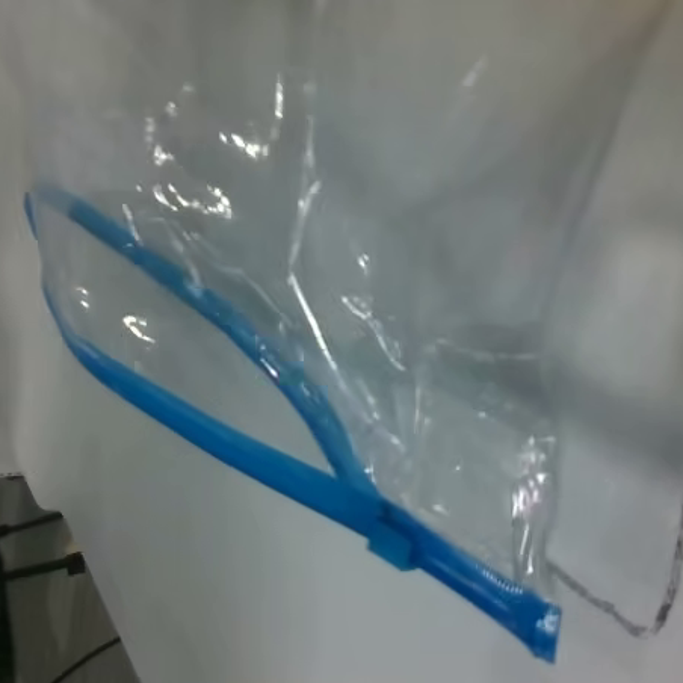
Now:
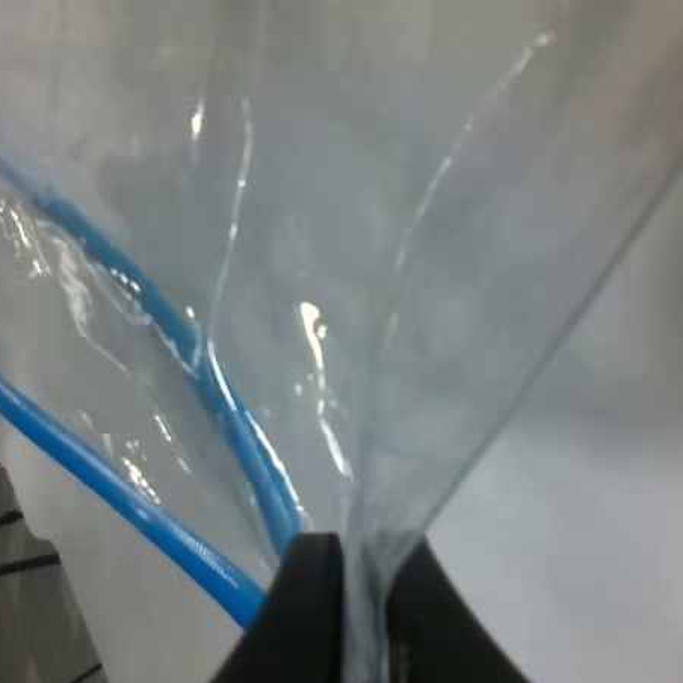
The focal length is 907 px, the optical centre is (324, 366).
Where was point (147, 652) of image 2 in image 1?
[150, 594]
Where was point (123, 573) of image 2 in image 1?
[128, 528]
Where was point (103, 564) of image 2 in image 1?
[109, 524]
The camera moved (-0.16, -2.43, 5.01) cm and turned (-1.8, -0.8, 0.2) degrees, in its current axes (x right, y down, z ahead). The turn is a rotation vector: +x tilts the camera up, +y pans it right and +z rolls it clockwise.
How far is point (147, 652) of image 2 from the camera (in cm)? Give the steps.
In image 1: (150, 594)
Lens distortion: small
Without the rotation = (150, 594) rotated by (1.8, 0.8, -0.2) degrees = (165, 564)
Parallax in y = 564 − 652 = -88 px
Pixels from centre = 564 − 366 = 198 px
Depth = (focal length × move down − pixels from centre × move ahead) / parallax = (907 × (-2.43) − 198 × 5.01) / (-88) = (-2204.01 − 991.98) / (-88) = -3195.99 / (-88) = 36.3 cm
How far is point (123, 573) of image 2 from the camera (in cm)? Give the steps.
In image 1: (128, 528)
Lens distortion: small
Without the rotation = (128, 528) rotated by (1.8, 0.8, -0.2) degrees = (143, 499)
Parallax in y = 499 − 573 = -74 px
Pixels from centre = 499 − 366 = 133 px
Depth = (focal length × move down − pixels from centre × move ahead) / parallax = (907 × (-2.43) − 133 × 5.01) / (-74) = (-2204.01 − 666.33) / (-74) = -2870.34 / (-74) = 38.8 cm
